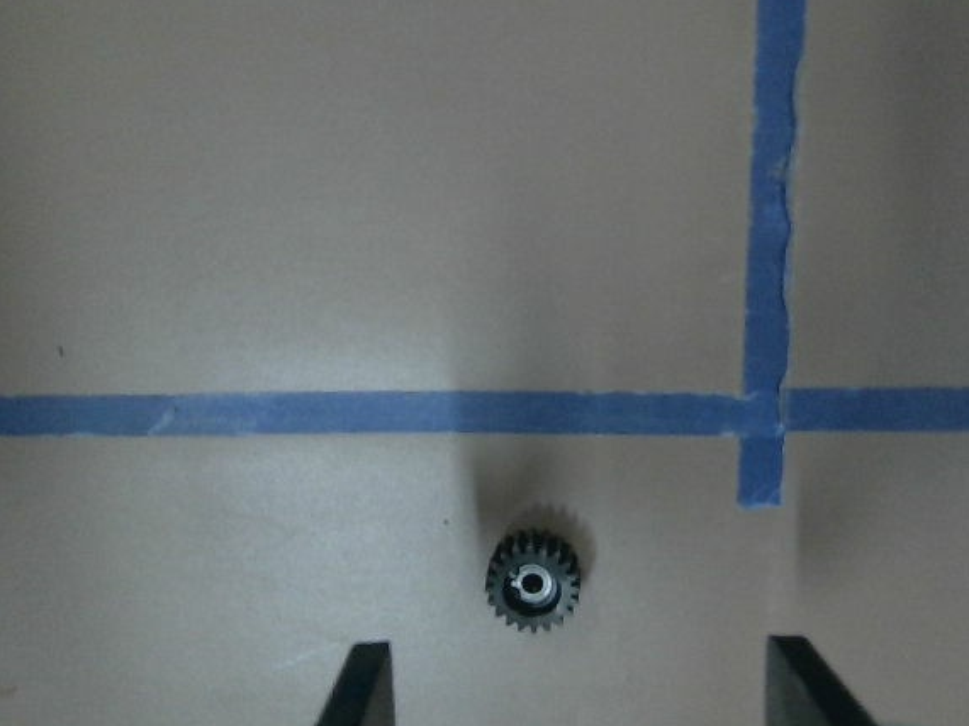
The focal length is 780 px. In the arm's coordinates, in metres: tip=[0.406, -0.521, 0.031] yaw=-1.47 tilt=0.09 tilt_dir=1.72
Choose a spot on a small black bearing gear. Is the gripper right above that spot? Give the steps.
Small black bearing gear: pixel (535, 580)
Spot straight below the gripper: (579, 620)
Offset right in the image ≈ -0.010 m
Offset up in the image ≈ 0.012 m
Image right, in the arm's axes = (cos(yaw), sin(yaw)) = (cos(-1.47), sin(-1.47)) = (0.101, -0.995)
Image up, in the arm's axes = (-sin(yaw), cos(yaw)) = (0.995, 0.101)
Move = offset right × image right + offset up × image up = -0.010 × (0.101, -0.995) + 0.012 × (0.995, 0.101) = (0.011, 0.011) m
New position = tip + move = (0.406, -0.521) + (0.011, 0.011) = (0.417, -0.510) m
Length of the move = √(0.011² + 0.011²) = 0.016 m
Lined up (within 0.02 m)? 0.016 < 0.02, so yes
